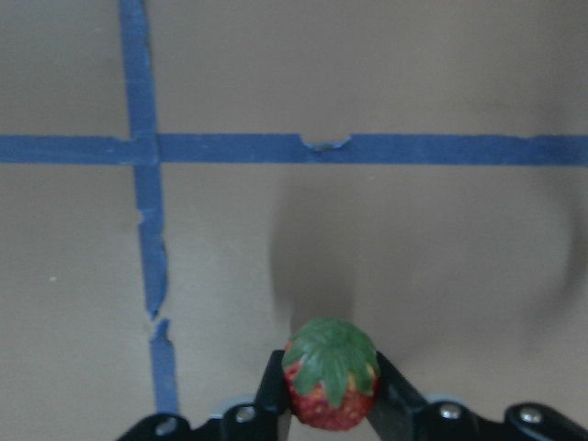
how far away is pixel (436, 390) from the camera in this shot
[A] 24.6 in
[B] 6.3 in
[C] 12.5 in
B
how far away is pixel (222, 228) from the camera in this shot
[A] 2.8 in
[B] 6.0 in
B
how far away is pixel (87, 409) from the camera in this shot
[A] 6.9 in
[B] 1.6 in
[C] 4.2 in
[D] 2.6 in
A
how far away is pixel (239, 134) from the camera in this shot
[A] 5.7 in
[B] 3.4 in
A
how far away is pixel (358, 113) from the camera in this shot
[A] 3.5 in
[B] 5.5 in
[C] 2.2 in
B
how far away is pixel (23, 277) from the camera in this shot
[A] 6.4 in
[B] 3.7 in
A
